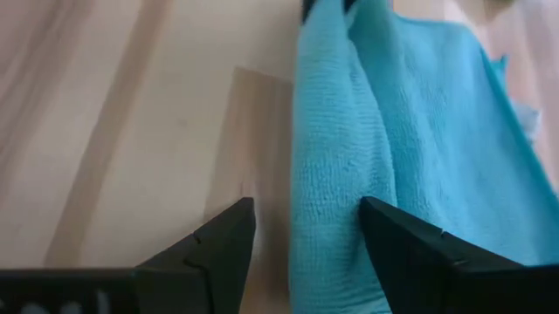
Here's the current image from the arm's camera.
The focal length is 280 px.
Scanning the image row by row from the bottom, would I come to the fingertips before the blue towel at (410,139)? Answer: Yes.
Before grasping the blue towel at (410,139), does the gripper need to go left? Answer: No
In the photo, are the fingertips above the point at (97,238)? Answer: Yes.
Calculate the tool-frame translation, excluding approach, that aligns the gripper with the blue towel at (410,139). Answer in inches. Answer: It's 1.7 in to the right and 0.9 in up.
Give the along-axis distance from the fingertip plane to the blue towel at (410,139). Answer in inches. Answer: 0.7 in along the approach axis.
